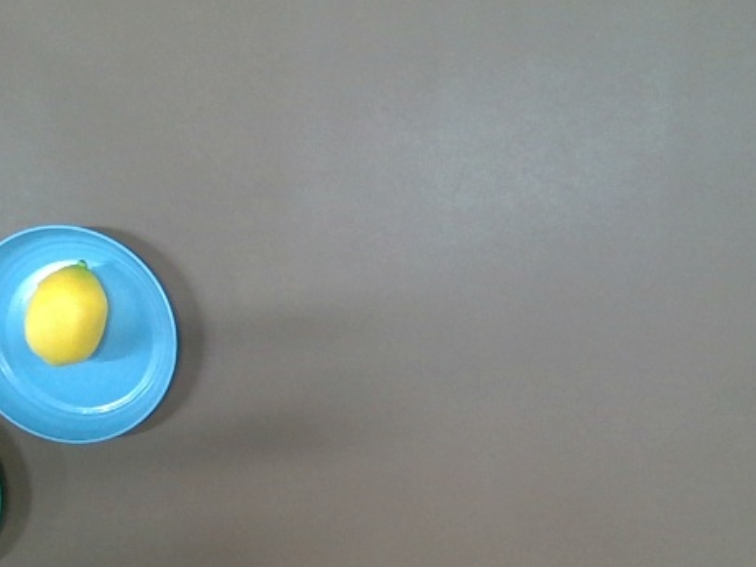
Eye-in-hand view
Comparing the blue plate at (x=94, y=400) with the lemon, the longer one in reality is the blue plate.
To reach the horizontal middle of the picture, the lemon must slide right.
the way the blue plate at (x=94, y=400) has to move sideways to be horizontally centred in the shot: right.
